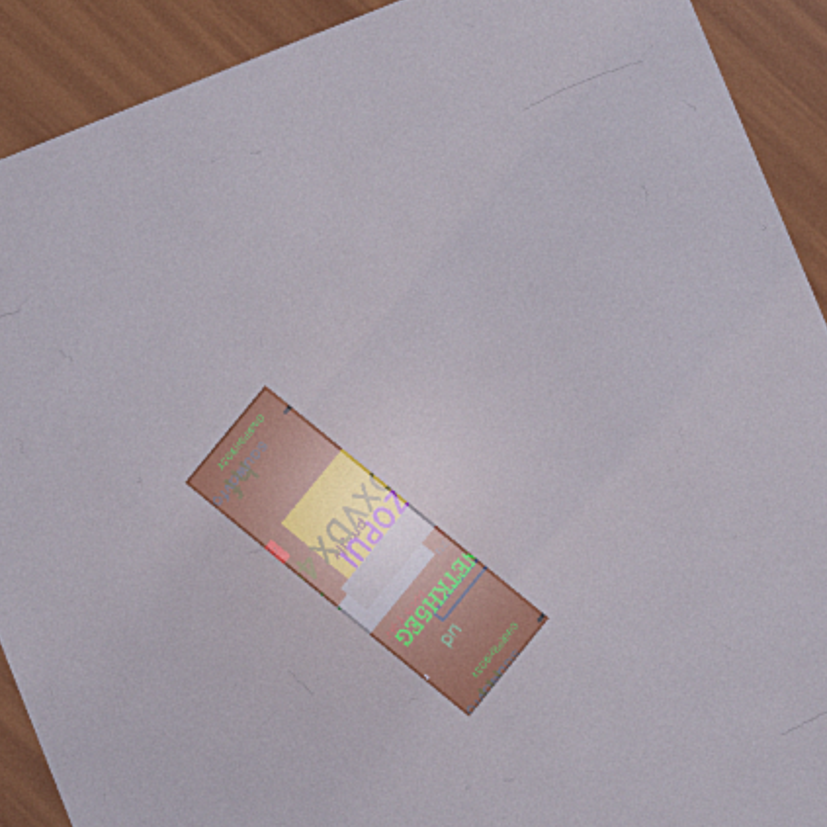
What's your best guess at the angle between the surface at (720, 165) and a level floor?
0 degrees
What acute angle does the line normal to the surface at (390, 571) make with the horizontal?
90 degrees
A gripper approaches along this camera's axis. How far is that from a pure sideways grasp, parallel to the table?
86 degrees
